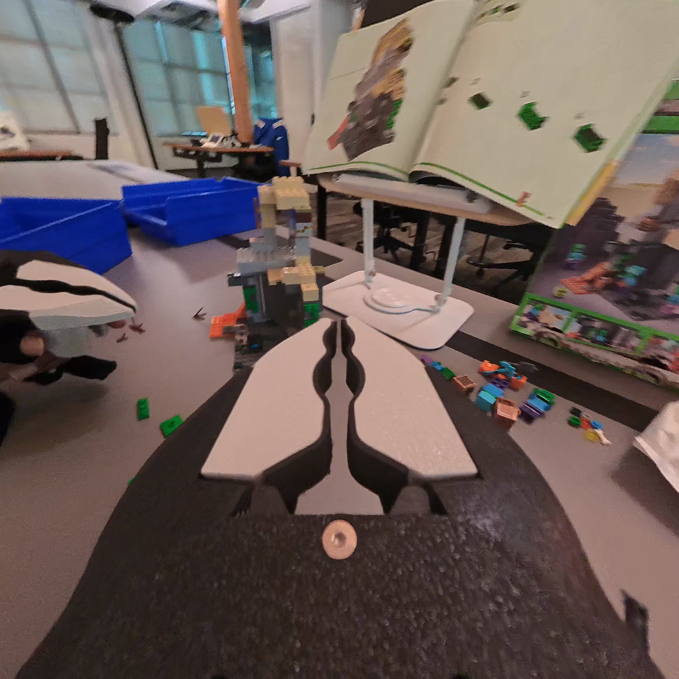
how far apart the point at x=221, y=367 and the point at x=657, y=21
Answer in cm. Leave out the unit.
48
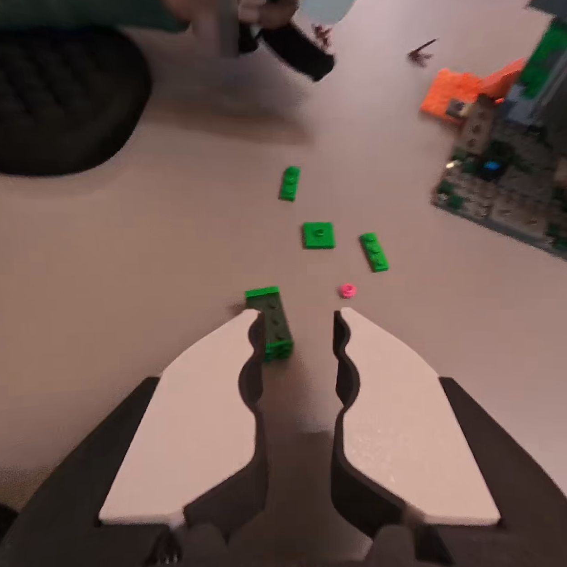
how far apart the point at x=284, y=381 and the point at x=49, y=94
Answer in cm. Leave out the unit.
21
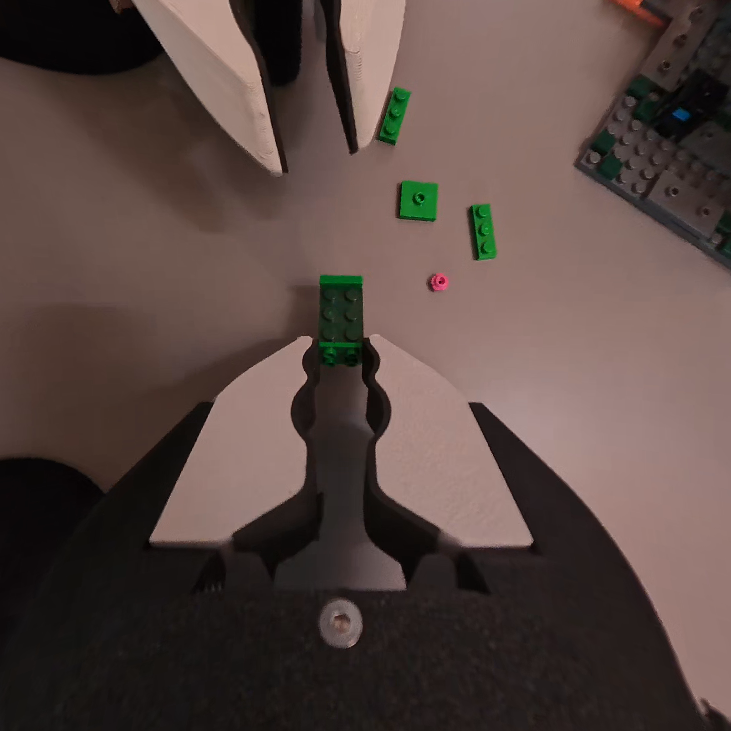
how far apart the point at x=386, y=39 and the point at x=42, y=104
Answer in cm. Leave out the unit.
16
